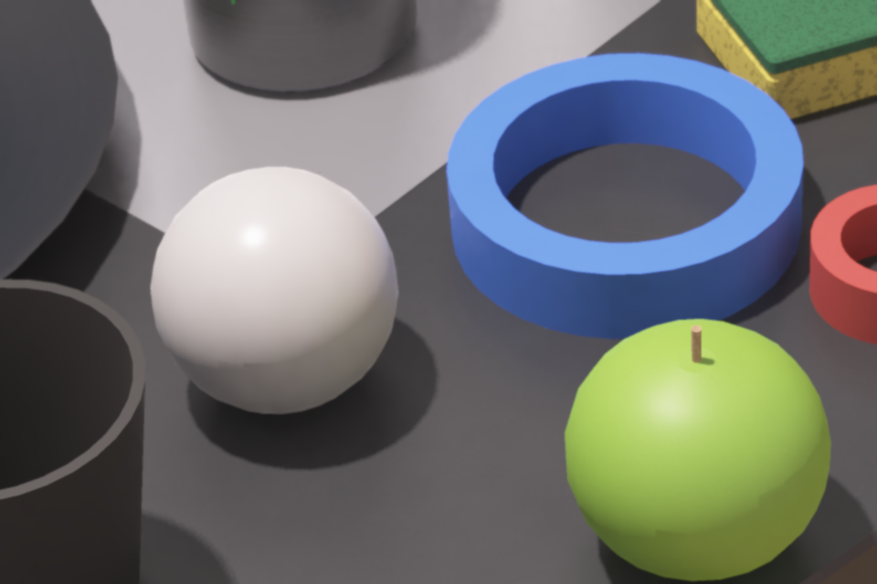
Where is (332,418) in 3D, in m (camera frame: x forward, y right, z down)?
(0.764, -0.029, 0.035)

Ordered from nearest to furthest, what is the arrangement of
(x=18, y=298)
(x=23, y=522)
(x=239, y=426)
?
(x=23, y=522)
(x=18, y=298)
(x=239, y=426)

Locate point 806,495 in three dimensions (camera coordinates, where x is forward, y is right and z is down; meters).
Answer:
(0.682, 0.090, 0.050)

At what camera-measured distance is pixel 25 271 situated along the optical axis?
0.820 meters

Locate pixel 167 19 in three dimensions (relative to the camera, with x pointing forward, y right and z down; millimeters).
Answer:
(912, -89, -89)

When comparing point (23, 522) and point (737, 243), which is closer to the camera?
point (23, 522)

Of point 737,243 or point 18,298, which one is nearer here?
point 18,298

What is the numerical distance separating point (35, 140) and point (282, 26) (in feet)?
0.273

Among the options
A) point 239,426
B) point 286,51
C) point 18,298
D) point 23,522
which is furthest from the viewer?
point 286,51

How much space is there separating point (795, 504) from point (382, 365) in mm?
146

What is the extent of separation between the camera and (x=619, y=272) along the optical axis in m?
0.766

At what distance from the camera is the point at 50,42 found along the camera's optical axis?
874mm

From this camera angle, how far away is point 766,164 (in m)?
0.797

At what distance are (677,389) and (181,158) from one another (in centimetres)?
23.5

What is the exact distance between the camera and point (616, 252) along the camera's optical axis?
772 millimetres

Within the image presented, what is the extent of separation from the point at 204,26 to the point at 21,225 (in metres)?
0.104

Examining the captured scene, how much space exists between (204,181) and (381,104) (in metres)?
0.063

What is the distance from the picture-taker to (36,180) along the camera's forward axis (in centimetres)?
82.4

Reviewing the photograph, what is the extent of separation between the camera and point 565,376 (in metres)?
0.771

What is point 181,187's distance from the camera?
0.845m

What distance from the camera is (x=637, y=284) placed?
76.7cm

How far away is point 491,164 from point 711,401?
155 mm

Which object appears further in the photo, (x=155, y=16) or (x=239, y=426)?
(x=155, y=16)
